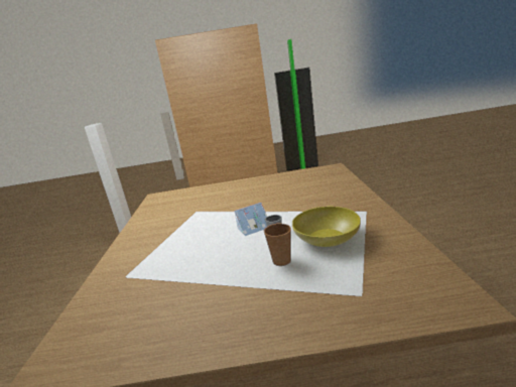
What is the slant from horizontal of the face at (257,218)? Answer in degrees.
44°.

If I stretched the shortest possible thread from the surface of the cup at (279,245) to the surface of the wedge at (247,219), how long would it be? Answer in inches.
6.8 inches.

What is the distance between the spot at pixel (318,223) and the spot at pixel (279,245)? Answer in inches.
9.5 inches.

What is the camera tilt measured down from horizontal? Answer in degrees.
21°.

